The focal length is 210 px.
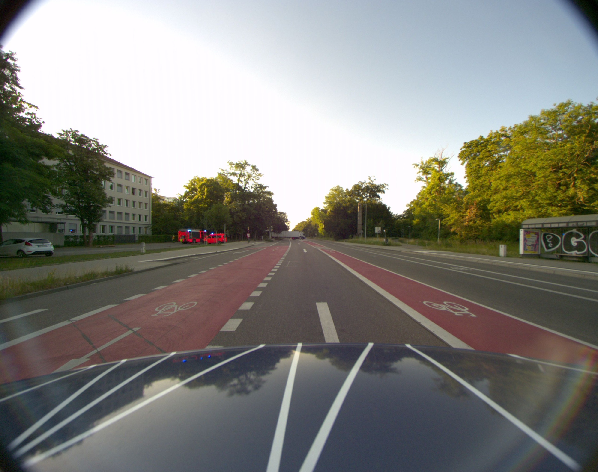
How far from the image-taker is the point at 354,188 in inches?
2626

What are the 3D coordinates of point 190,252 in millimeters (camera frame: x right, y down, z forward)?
(-10526, 1406, 20151)

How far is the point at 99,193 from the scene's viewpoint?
1196 inches

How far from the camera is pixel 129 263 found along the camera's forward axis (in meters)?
12.8

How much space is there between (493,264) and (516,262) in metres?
2.18

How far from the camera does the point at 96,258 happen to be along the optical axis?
51.5ft

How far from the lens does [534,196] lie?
2464 cm

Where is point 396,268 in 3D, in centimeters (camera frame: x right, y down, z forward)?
(511, 158, 1112)

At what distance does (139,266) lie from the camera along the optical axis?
11.7m

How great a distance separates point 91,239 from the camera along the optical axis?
31.0m

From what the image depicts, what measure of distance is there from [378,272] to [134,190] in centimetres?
6466

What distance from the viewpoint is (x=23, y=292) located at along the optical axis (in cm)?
604

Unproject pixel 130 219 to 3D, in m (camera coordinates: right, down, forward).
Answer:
(-41.06, -4.53, 50.90)

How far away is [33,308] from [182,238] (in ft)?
139

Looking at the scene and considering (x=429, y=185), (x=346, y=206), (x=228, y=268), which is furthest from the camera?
(x=346, y=206)

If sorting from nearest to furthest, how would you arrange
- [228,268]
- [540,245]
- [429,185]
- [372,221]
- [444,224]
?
[228,268]
[540,245]
[444,224]
[429,185]
[372,221]

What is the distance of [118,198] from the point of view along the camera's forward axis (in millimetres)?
48181

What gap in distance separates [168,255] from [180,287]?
12.4m

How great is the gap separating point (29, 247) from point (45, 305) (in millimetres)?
15964

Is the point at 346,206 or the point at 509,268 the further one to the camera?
the point at 346,206

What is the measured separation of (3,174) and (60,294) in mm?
14836

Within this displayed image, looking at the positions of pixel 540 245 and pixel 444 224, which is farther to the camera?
pixel 444 224

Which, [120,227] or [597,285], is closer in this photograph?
[597,285]
